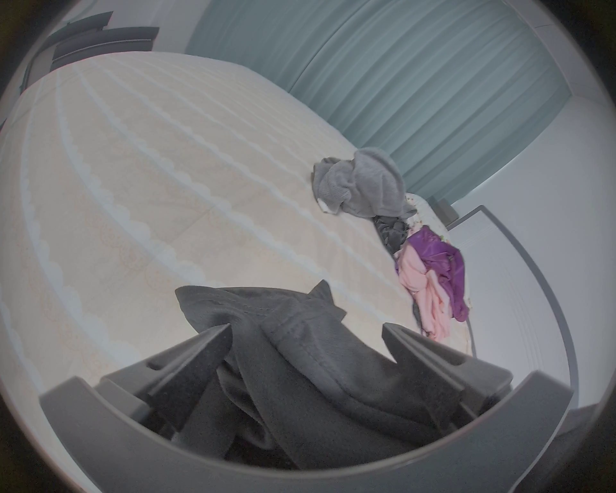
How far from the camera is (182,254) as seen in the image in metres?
0.115

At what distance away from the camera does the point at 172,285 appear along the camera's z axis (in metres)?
0.100

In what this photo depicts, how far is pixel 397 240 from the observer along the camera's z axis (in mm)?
364

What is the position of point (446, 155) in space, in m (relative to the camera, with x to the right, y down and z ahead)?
(1.132, -0.738, 0.995)

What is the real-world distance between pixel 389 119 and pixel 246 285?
149.7 centimetres

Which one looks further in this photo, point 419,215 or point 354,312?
point 419,215

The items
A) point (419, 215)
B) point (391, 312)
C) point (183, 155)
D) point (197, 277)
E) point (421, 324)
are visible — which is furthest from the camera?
point (419, 215)

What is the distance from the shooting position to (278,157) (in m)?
0.281

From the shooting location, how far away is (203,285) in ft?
0.376

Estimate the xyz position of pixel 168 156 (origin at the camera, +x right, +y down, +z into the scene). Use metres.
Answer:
(-0.162, -0.104, 0.143)

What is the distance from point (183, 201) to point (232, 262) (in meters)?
0.079

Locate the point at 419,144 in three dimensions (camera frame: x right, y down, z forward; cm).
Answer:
(89.0, -80.3, 103.4)

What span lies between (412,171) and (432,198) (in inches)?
13.10

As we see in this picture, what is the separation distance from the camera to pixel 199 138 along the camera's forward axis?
0.186 m

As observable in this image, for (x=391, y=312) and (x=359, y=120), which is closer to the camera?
(x=391, y=312)

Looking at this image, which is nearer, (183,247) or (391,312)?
(183,247)

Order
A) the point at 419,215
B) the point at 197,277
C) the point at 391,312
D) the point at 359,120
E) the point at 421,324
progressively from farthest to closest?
the point at 359,120, the point at 419,215, the point at 421,324, the point at 391,312, the point at 197,277

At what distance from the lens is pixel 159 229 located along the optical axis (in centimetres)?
11.0

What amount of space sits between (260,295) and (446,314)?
390 millimetres

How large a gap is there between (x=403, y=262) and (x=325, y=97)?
1435 millimetres

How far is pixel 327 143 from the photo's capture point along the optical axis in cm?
54.2

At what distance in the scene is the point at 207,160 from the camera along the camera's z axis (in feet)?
0.581

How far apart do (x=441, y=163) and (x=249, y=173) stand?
5.182 ft
